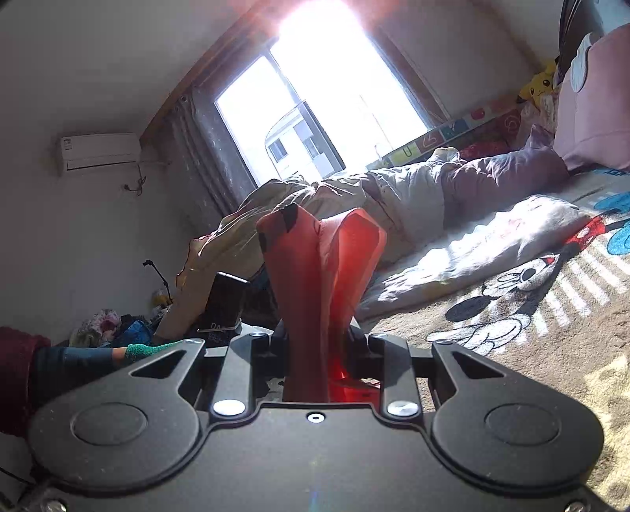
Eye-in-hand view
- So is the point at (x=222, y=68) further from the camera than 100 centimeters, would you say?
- yes
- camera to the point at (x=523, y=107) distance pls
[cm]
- About 117.4 centimeters from the camera.
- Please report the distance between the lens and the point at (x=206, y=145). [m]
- Roughly 2.149 meters.
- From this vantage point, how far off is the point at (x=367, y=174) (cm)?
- It's roughly 100.2 centimeters from the lens.
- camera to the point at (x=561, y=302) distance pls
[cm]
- I'd say 21.5 centimeters.
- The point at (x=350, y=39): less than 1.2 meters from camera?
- no
